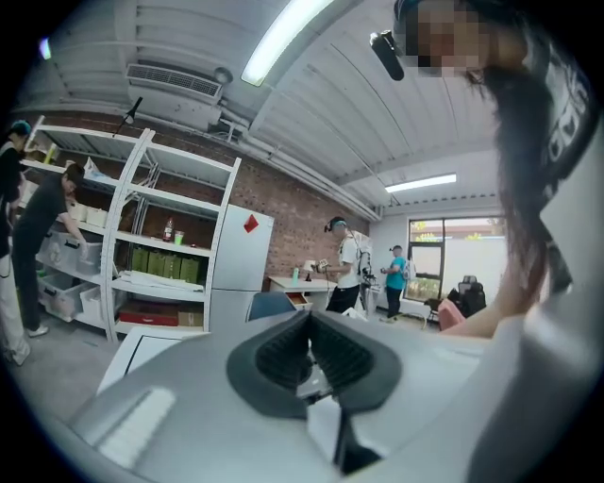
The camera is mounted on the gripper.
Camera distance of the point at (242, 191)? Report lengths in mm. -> 1926 mm
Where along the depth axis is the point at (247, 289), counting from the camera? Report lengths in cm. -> 141.2 cm
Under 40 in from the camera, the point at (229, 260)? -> no
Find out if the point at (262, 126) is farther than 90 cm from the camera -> yes
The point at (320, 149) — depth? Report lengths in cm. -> 210.6 cm
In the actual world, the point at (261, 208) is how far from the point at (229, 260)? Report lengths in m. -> 1.085 m
